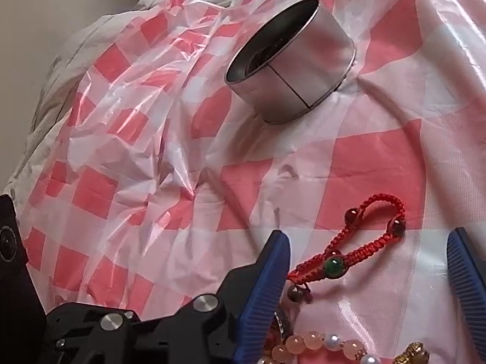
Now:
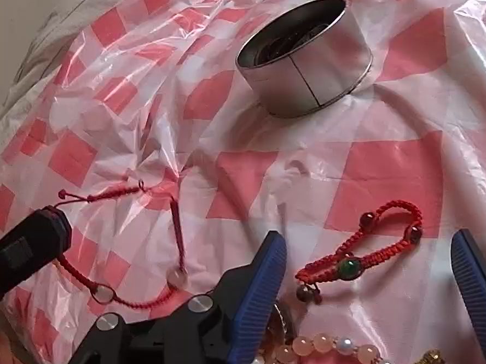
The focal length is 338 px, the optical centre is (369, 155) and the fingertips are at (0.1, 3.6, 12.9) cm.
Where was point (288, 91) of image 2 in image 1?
[275, 98]
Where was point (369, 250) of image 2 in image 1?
[356, 246]
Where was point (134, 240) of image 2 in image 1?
[156, 261]
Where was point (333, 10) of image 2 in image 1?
[310, 10]
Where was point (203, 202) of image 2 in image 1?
[213, 216]
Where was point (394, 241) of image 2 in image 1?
[378, 236]
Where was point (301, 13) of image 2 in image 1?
[283, 18]
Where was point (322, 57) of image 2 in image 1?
[302, 59]
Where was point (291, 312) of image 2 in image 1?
[289, 312]
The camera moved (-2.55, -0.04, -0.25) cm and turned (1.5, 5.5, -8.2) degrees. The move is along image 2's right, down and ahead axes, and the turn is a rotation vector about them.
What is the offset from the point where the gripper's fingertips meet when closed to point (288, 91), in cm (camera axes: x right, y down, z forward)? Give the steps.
Match in image 1: (275, 98)
Lens distortion: small
Corrected for the turn = (275, 98) rotated by (-1.5, -5.5, 8.2) degrees = (248, 90)
Parallax in x = 248 − 288 = -40 px
Pixels from centre = 248 − 369 = -121 px
Depth = (focal length × move right − pixels from centre × move ahead) ÷ parallax = (338 × (-2.55) − (-121) × (-0.25)) ÷ (-40) = (-861.9 − 30.25) ÷ (-40) = -892.15 ÷ (-40) = 22.3 cm
Right of the camera ≈ -5.5 cm
Down from the camera ≈ -4.4 cm
Offset = (right, down, depth) − fingertips = (-5.5, -4.4, 22.3) − (0.1, 3.6, 12.9) = (-5.6, -8.0, 9.4) cm
Between the fingers? no
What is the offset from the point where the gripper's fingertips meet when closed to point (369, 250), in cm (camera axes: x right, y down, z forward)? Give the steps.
Match in image 1: (356, 246)
Lens distortion: small
Corrected for the turn = (356, 246) rotated by (-1.5, -5.5, 8.2) degrees = (309, 251)
Parallax in x = 309 − 369 = -60 px
Pixels from centre = 309 − 369 = -60 px
Depth = (focal length × move right − pixels from centre × move ahead) ÷ parallax = (338 × (-2.55) − (-60) × (-0.25)) ÷ (-60) = (-861.9 − 15) ÷ (-60) = -876.9 ÷ (-60) = 14.6 cm
Right of the camera = (x − centre x) × depth ÷ focal length = (369 − 369) × 14.6 ÷ 338 = 0.0 cm
Down from the camera = (y − centre y) × depth ÷ focal length = (250 − 155) × 14.6 ÷ 338 = 4.1 cm
Offset = (right, down, depth) − fingertips = (0.0, 4.1, 14.6) − (0.1, 3.6, 12.9) = (-0.1, 0.5, 1.7) cm
Between the fingers? maybe
